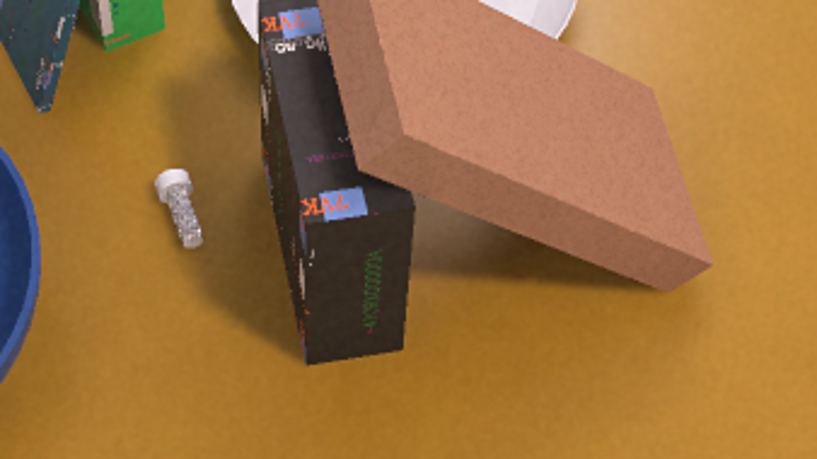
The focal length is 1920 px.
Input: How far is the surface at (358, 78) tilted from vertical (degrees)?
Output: 43
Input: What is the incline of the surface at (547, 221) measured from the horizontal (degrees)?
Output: 90
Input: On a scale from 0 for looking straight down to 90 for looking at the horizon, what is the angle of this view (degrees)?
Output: 33
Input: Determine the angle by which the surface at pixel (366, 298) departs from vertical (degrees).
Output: 0
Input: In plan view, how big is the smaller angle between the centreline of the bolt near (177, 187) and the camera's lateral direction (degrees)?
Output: 70
